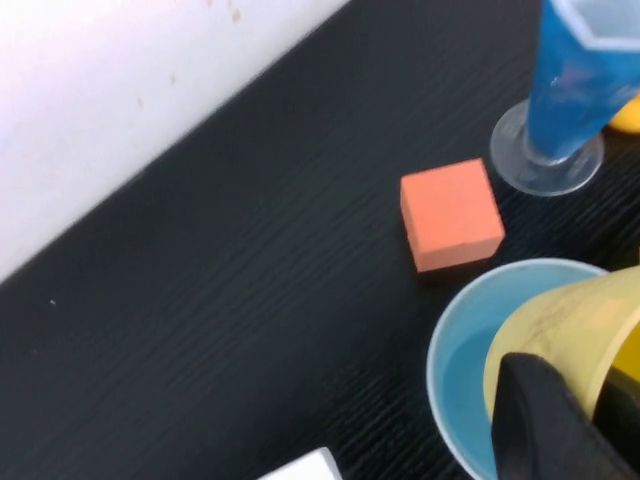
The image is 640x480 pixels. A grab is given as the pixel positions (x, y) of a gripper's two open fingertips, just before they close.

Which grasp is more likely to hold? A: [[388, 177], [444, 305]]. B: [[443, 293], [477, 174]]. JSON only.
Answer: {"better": "A", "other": "blocked"}

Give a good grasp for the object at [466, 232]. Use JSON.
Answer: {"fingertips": [[386, 184], [469, 296]]}

